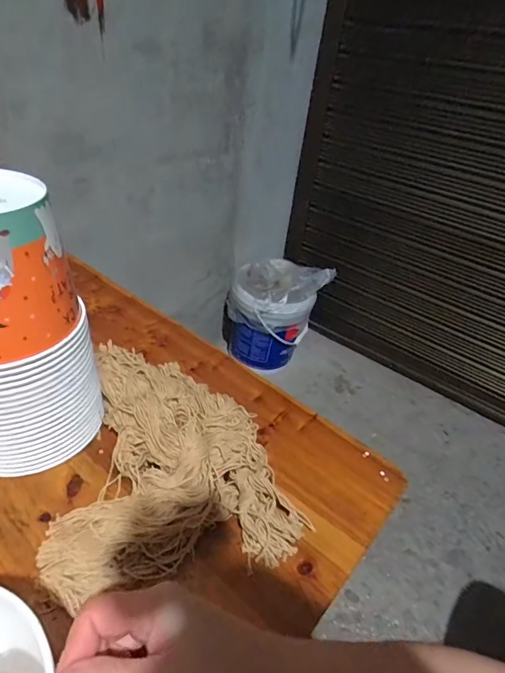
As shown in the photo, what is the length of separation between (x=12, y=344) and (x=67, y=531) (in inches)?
7.50

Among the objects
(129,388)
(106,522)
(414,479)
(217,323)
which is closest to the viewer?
(106,522)

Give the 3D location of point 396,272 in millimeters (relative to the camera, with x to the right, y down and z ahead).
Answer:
(584, -259, 1697)

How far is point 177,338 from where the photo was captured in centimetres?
69.8

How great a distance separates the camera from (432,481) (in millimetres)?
1373

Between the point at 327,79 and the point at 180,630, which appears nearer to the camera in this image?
the point at 180,630

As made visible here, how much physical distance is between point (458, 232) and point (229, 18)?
38.75 inches

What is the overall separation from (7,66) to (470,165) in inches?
51.83

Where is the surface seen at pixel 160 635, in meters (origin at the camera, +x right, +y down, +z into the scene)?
(-0.051, 0.166, 0.231)

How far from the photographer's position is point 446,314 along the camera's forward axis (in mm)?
1610

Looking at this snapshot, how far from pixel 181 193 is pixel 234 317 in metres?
0.487

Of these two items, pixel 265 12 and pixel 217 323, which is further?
pixel 217 323

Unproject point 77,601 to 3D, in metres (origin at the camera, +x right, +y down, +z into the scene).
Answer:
(-0.156, 0.236, 0.371)

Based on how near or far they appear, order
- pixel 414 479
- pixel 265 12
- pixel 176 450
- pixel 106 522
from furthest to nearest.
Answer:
pixel 414 479 → pixel 265 12 → pixel 176 450 → pixel 106 522

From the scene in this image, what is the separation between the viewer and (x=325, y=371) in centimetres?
173.2

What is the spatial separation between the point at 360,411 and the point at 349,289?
54.5 cm

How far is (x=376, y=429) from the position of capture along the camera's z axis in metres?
1.493

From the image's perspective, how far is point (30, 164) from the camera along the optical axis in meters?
0.890

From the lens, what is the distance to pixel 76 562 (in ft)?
1.271

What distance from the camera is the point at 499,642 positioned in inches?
42.00

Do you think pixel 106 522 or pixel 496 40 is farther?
pixel 496 40

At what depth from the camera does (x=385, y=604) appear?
1046mm

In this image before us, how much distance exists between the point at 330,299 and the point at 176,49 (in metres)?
1.151
